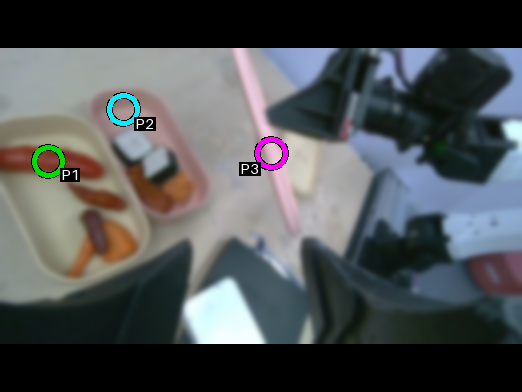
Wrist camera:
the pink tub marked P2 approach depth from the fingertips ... 26.7 centimetres
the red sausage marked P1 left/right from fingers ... 22.7 centimetres left
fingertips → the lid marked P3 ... 8.6 centimetres
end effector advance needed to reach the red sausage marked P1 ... 13.9 centimetres
